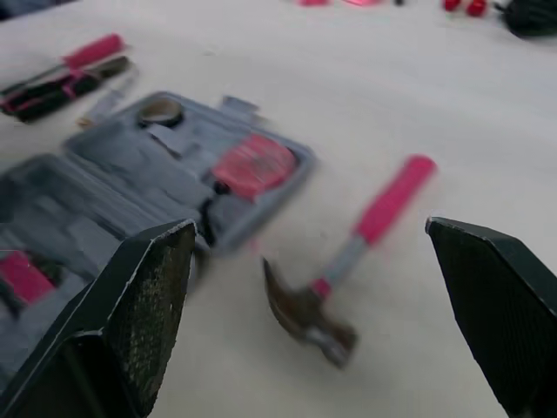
The camera is separated from the spot at 119,126 by 32.7 centimeters.
The spot at 150,222 has a depth from the camera of 22.8 centimeters.
Looking through the camera, the spot at 110,192 is about 25.6 centimeters away.
A straight line from the spot at 503,271 to the spot at 150,222 would be 20.7 centimeters long.
